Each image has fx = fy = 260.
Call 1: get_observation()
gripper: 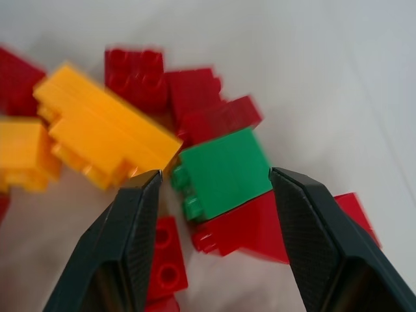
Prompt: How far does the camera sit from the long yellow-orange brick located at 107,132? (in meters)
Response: 0.107 meters

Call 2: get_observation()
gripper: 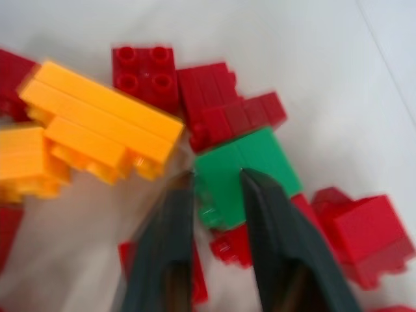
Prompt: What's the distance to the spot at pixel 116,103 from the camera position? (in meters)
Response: 0.096 meters

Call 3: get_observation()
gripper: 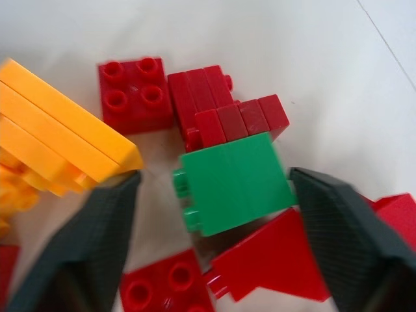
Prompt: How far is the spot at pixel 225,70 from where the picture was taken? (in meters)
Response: 0.145 meters

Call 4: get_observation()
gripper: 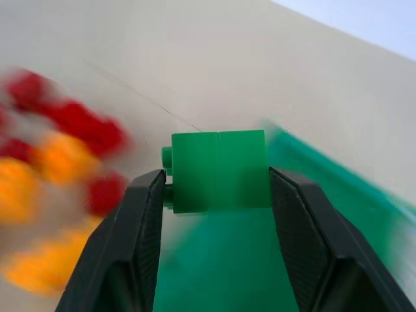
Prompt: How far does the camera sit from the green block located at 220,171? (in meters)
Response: 0.097 meters

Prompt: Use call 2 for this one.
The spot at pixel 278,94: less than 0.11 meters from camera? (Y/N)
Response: N

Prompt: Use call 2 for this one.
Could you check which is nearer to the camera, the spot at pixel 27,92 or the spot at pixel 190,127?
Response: The spot at pixel 27,92

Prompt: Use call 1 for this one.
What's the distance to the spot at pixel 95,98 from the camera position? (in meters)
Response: 0.110 meters

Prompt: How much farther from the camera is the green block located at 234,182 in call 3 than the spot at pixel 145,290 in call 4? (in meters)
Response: 0.031 meters

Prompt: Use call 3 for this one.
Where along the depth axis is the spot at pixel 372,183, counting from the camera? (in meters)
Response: 0.135 meters

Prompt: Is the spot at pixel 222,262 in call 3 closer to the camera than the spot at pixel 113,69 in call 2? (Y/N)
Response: Y

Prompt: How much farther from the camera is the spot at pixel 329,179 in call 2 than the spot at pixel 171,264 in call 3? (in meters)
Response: 0.050 meters

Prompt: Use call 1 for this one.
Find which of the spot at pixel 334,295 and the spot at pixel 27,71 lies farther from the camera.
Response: The spot at pixel 27,71

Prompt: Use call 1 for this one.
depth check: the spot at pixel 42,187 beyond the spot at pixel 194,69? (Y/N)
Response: N

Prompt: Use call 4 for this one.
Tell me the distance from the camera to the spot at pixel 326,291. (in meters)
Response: 0.062 meters

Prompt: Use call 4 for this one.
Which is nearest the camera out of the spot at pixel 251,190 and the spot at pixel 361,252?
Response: The spot at pixel 361,252

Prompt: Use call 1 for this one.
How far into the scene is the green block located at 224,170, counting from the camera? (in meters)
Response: 0.115 meters

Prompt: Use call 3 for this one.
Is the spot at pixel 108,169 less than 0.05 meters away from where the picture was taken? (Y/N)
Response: N

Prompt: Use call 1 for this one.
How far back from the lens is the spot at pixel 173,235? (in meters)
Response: 0.109 meters

